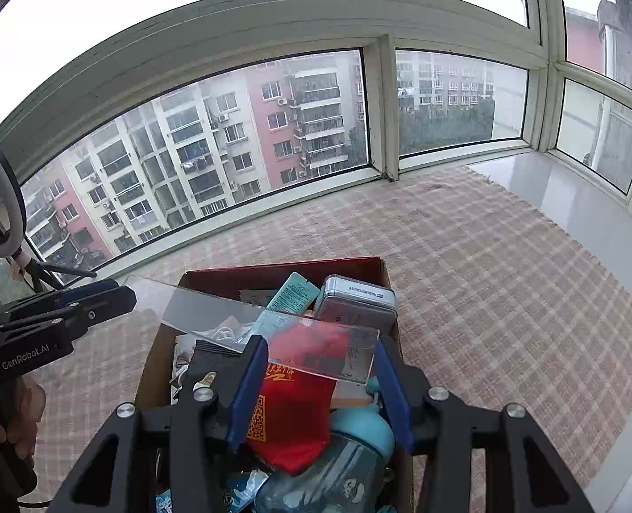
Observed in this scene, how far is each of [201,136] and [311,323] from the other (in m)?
0.470

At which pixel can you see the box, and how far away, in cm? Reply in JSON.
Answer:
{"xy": [284, 266], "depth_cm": 31.1}

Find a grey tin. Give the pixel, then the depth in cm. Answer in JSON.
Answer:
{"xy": [355, 303], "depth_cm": 22.2}

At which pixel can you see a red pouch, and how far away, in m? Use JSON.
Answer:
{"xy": [291, 414], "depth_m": 0.156}

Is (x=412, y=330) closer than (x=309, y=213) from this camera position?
Yes

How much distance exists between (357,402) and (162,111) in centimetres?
53.9

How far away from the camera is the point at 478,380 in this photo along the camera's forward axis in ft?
0.829

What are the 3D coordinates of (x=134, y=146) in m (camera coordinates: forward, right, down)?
(0.411, -0.346, -0.215)

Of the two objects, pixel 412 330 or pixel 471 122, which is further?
pixel 471 122

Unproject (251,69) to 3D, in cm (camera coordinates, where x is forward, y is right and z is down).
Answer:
(41.1, -11.9, -34.5)

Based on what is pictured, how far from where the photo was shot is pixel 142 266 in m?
0.509

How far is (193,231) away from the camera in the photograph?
0.540 meters

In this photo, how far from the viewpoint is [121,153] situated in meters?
0.405

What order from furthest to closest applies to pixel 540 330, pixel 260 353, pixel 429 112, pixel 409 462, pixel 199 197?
pixel 429 112
pixel 199 197
pixel 540 330
pixel 409 462
pixel 260 353

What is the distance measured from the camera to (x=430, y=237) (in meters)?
0.443

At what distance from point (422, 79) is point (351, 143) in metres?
0.255

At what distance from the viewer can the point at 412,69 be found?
504 millimetres

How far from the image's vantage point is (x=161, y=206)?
1.663 feet

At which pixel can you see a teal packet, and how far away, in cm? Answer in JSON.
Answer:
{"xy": [289, 295], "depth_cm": 28.2}

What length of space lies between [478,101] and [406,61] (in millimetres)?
299

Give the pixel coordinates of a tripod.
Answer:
[34,268]

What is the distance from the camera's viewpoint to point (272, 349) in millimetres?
135

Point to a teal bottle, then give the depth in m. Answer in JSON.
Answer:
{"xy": [324, 489], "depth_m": 0.123}
